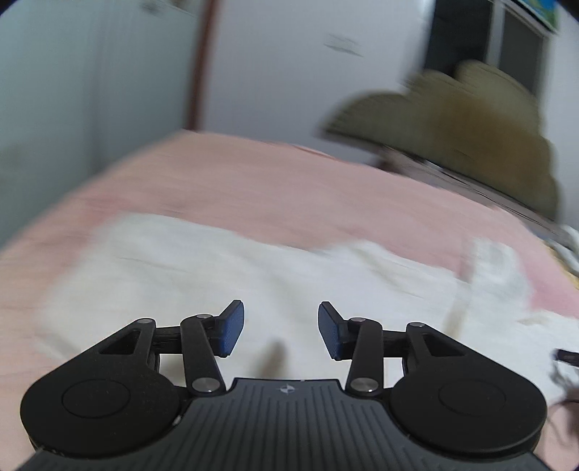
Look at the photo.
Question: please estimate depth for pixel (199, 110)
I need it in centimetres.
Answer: 138.2

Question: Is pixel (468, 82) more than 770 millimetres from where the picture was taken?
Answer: Yes

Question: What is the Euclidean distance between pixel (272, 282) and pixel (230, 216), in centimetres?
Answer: 15.2

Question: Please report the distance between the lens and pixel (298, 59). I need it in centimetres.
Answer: 120.6

